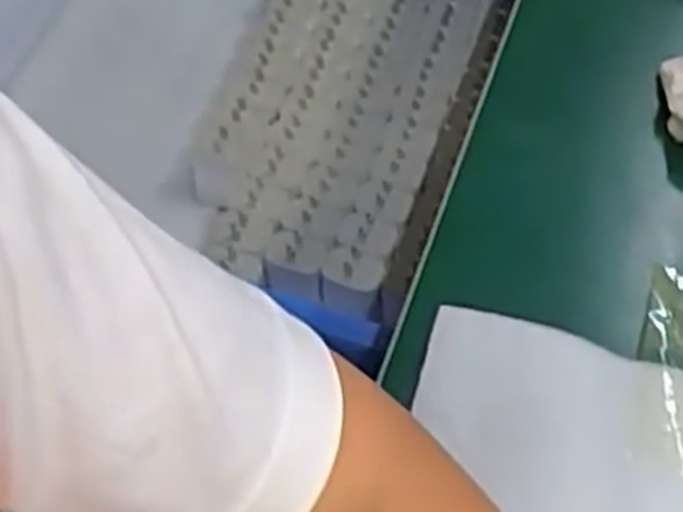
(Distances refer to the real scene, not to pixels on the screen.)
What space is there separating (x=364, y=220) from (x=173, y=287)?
0.414m

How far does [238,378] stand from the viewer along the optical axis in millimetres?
298

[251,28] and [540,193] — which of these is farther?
[251,28]

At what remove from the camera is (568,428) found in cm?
40.6

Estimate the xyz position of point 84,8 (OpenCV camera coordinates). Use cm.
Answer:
(-21.8, -21.1, 88.3)

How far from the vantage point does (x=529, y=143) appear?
491 mm

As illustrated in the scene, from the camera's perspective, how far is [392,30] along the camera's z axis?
789 millimetres

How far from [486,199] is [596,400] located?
11.3cm

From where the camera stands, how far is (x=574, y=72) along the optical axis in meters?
0.523

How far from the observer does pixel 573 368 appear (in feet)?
1.367

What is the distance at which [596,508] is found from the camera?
0.387 m

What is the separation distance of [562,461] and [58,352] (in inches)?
8.33

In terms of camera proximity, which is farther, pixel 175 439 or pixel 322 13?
pixel 322 13

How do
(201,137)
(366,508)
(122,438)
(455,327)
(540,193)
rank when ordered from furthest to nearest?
(201,137) > (540,193) > (455,327) > (366,508) > (122,438)

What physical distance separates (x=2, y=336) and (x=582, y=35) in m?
0.380

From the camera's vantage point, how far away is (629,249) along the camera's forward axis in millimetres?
470

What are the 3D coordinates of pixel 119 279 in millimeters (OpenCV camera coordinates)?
(-58, 6, 276)

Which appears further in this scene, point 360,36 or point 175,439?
point 360,36

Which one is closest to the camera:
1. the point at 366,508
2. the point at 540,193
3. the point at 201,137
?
the point at 366,508

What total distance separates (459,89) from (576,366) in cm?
38.7

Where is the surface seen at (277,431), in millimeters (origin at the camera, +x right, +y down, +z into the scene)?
(-18, 50, 304)

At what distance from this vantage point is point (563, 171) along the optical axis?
1.594 feet

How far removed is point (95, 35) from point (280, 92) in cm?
21.8
